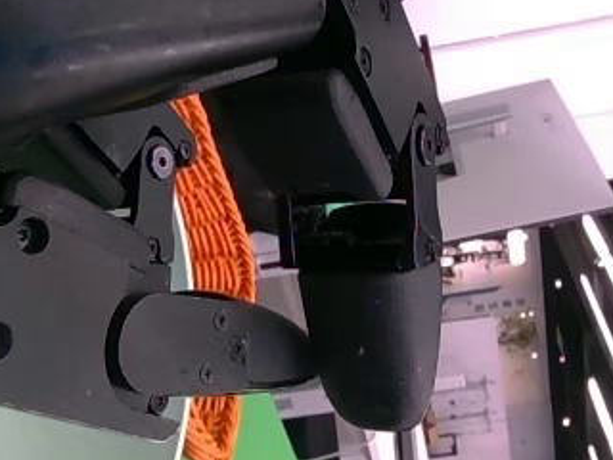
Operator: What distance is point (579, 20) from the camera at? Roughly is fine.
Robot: roughly 195 cm
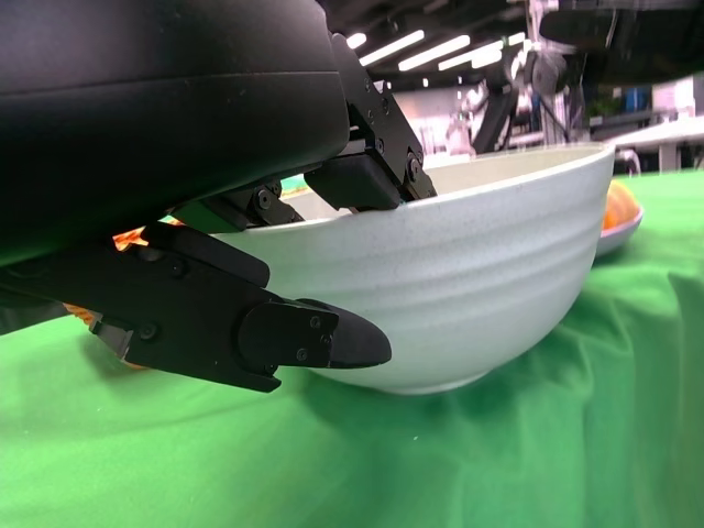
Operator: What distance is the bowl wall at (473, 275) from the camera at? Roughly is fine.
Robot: roughly 15 cm
